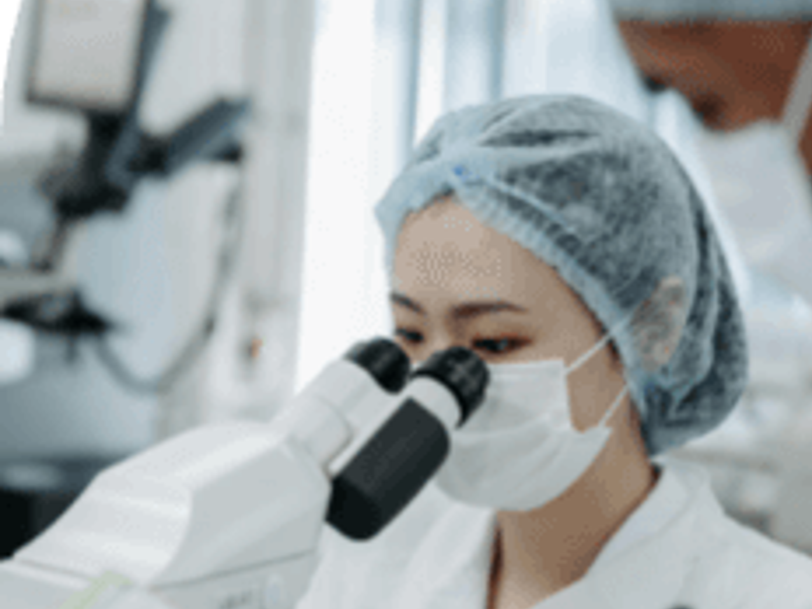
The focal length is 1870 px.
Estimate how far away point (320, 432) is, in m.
0.774
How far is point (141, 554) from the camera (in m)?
0.723
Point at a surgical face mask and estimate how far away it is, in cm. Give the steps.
Position in the image: (523, 439)
Edge pixels: (453, 498), (607, 341)
Size in pixels = sqrt((607 - 453)^2 + (498 - 341)^2) = 220 px
True size: about 10.6 cm
Depth = focal length * true size / size in pixels = 1870 * 10.6 / 220 = 90.1 cm
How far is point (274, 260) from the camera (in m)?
1.027
